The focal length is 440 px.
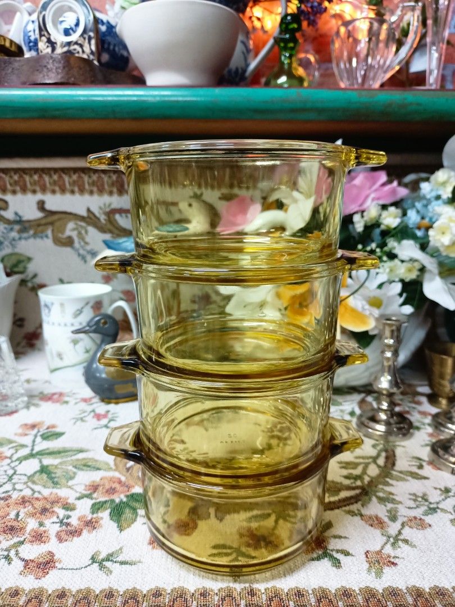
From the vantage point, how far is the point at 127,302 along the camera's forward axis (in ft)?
2.59

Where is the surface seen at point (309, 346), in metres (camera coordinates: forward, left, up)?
(0.37, -0.07, -0.04)

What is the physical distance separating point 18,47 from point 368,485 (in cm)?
75

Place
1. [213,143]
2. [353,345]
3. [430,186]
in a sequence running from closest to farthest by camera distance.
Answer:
[213,143], [353,345], [430,186]

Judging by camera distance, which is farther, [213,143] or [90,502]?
[90,502]

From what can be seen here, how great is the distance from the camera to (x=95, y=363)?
0.63 meters

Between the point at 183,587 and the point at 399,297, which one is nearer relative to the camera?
the point at 183,587

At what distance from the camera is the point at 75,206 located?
773mm

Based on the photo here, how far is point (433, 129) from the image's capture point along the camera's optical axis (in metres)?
0.67

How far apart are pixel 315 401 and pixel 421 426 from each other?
0.28 metres

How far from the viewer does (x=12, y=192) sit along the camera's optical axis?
2.50 ft

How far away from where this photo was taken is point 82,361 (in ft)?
2.23

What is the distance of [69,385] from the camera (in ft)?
2.21

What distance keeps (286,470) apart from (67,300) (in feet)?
1.49

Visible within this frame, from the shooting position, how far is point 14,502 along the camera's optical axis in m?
0.42

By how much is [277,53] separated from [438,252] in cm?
45

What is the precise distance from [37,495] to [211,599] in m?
0.21

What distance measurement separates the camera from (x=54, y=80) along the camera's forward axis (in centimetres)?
59

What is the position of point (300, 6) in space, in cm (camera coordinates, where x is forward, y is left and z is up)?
(69, -11, 46)

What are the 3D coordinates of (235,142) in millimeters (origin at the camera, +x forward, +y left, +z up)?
(299, -5, 110)

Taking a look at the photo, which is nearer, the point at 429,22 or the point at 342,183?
the point at 342,183

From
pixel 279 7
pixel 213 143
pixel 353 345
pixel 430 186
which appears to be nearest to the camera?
pixel 213 143

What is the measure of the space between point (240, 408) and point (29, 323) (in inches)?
21.6
